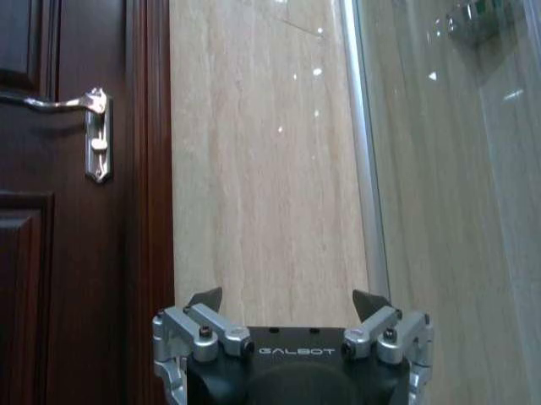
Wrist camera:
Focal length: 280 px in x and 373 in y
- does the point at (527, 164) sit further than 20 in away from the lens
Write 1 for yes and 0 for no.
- 1
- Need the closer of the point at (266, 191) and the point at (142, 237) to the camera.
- In the depth comparison of the point at (266, 191) and the point at (142, 237), the closer one is the point at (142, 237).
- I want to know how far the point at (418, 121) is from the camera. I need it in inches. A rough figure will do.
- From the lens, the point at (418, 121) is about 36 in away.
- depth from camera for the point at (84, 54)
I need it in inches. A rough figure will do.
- Looking through the camera, the point at (84, 54) is about 21 in away.
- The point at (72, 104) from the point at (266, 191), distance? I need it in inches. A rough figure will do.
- distance from the point at (72, 104) to the point at (266, 191) is roughly 15 in
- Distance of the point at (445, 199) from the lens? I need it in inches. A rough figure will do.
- The point at (445, 199) is at a depth of 37 in.
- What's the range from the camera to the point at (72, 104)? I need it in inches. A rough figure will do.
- Seen from the camera, the point at (72, 104) lies at a depth of 19 in.
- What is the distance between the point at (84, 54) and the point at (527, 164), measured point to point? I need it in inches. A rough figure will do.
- The 3D distance between the point at (84, 54) and the point at (527, 164) comes to 58 in.
